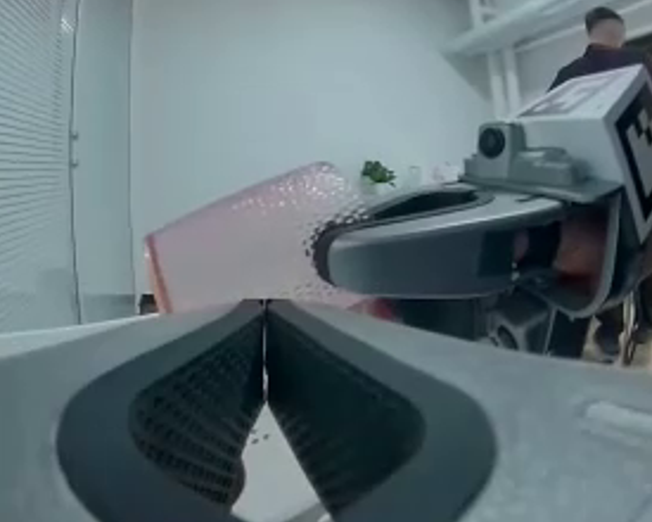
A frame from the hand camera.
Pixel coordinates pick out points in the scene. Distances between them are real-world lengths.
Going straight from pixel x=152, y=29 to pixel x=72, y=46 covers 4.8 feet.
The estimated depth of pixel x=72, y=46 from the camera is 3.2 feet.
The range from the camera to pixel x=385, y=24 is 8.9 feet.
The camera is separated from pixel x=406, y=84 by 9.5 feet.
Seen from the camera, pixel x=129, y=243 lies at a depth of 7.4 feet.
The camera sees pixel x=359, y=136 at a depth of 9.3 feet.
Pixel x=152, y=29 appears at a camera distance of 6.8 feet.
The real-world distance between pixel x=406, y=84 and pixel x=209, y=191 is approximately 6.4 feet.
